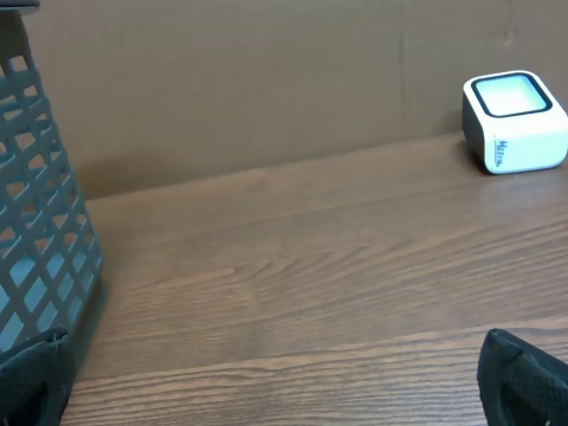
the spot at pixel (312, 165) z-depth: 59.3 cm
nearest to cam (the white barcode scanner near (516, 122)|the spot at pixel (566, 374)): the spot at pixel (566, 374)
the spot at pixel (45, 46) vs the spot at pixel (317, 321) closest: the spot at pixel (317, 321)
